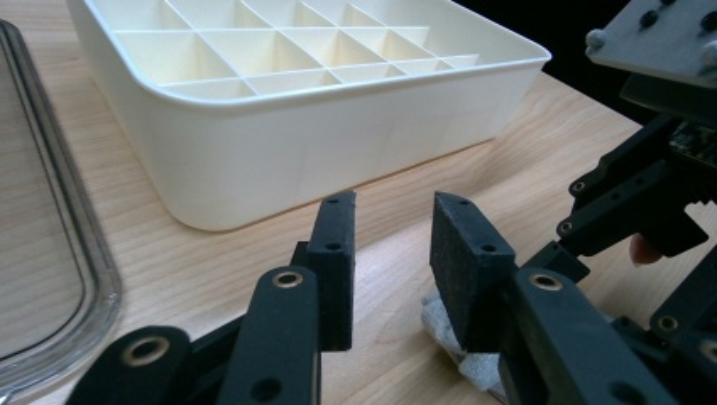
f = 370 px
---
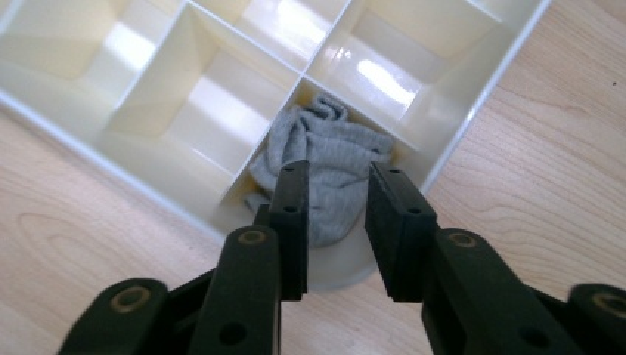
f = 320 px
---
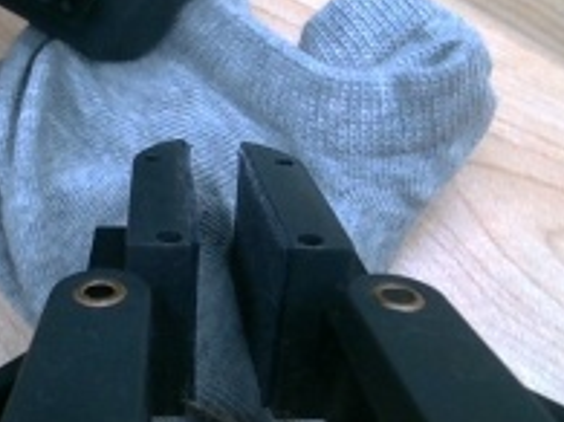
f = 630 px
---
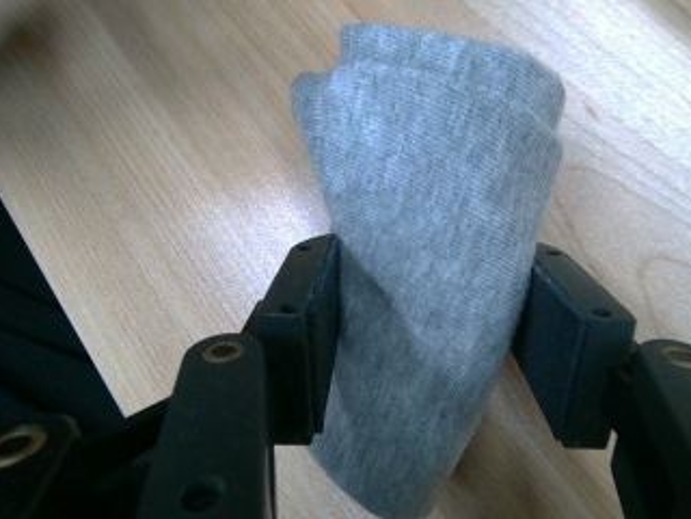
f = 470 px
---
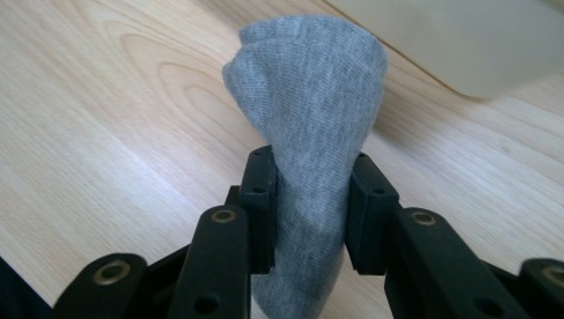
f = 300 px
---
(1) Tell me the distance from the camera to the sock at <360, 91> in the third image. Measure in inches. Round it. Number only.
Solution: 4
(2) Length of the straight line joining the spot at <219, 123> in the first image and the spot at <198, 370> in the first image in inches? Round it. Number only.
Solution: 4
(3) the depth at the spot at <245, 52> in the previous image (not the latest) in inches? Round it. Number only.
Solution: 6
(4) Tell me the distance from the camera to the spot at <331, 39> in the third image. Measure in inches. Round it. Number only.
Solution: 4
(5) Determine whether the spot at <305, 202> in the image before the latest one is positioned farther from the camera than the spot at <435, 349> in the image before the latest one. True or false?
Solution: true
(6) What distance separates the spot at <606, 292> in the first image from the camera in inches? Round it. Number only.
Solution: 9
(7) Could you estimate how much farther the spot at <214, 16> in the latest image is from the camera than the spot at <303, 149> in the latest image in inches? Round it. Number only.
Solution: 3
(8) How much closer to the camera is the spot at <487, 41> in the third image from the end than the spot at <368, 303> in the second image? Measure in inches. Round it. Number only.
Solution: 1
